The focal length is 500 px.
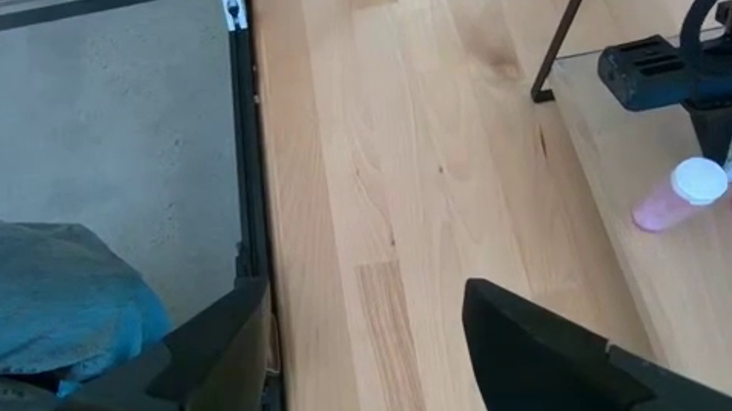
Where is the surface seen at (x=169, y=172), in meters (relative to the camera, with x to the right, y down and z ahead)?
(-0.544, -0.091, 1.357)

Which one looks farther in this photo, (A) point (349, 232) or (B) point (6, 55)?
(B) point (6, 55)

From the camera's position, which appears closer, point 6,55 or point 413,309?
point 413,309

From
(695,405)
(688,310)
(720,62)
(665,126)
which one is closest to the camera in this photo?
(695,405)

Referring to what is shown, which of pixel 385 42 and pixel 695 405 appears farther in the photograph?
pixel 385 42

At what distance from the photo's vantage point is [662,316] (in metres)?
0.33

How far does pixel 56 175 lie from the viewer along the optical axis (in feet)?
4.49

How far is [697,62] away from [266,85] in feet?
1.08

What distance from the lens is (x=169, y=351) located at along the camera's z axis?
0.234 feet

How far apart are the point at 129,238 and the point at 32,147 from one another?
0.46m

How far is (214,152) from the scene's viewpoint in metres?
1.37

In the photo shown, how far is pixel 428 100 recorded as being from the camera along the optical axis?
1.501 feet

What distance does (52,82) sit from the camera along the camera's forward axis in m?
1.51

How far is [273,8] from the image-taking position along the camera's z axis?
0.51 m

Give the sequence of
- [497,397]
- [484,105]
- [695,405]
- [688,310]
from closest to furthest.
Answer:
[695,405] < [497,397] < [688,310] < [484,105]

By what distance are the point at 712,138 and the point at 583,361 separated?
322 mm

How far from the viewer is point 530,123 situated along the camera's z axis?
17.48 inches

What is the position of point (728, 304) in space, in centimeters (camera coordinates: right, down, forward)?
(22.8, 6.3, 33.4)

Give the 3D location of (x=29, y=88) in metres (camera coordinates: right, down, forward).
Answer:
(-1.052, -0.369, 1.500)

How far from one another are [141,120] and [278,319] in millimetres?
1249

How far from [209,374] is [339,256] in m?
0.34

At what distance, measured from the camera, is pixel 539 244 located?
15.75 inches

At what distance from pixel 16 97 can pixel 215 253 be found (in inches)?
34.56
